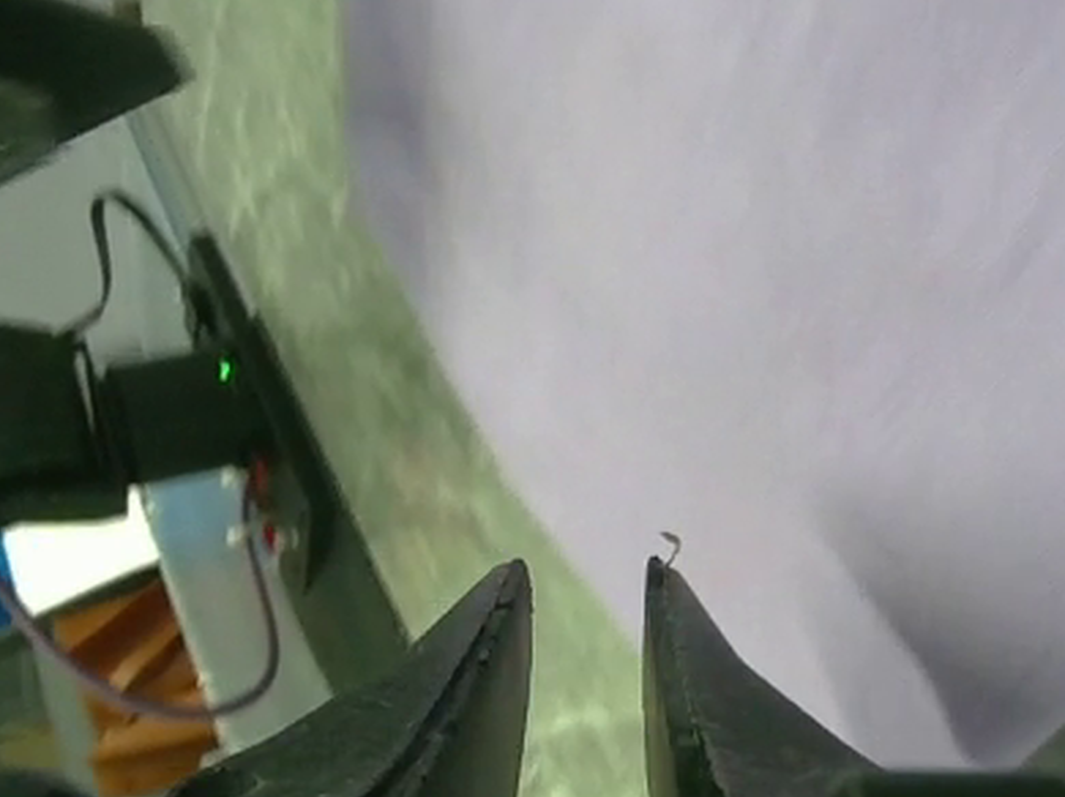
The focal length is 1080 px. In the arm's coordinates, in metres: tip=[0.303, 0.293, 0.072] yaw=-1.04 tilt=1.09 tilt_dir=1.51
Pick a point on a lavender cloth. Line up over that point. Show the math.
Lavender cloth: pixel (938, 214)
Where the gripper would land: (919, 492)
Offset right in the picture ≈ 0.001 m
Offset up in the picture ≈ 0.047 m
Picture right, in the arm's axes = (cos(yaw), sin(yaw)) = (cos(-1.04), sin(-1.04)) = (0.506, -0.862)
Picture up, in the arm's axes = (-sin(yaw), cos(yaw)) = (0.862, 0.506)
Move = offset right × picture right + offset up × picture up = 0.001 × (0.506, -0.862) + 0.047 × (0.862, 0.506) = (0.041, 0.023) m
Goal = tip + move = (0.303, 0.293) + (0.041, 0.023) = (0.344, 0.316) m
Distance to move = √(0.041² + 0.023²) = 0.047 m
Already lined up (within 0.02 m)? 0.047 ≥ 0.02, so no
